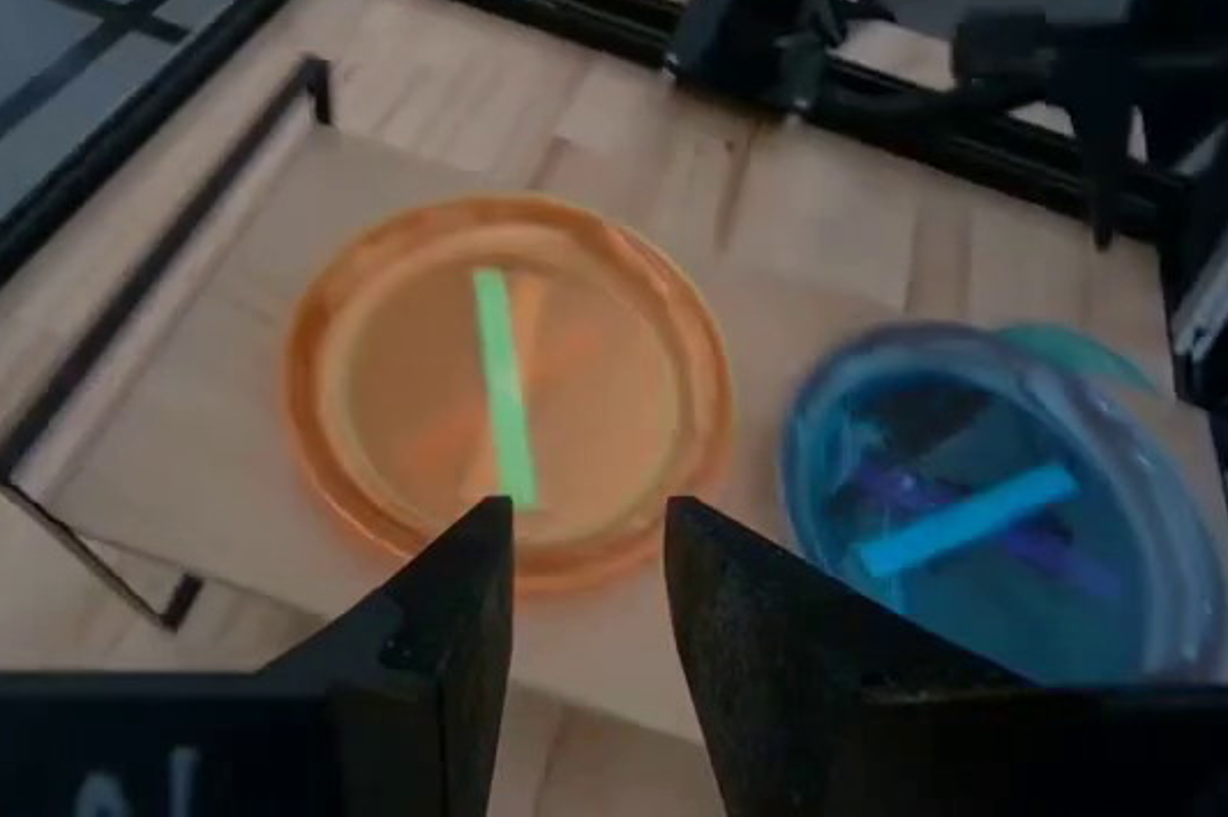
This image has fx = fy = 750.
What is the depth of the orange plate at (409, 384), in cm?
25.6
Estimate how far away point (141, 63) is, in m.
1.985
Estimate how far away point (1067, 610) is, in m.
0.250
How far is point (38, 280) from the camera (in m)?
0.425
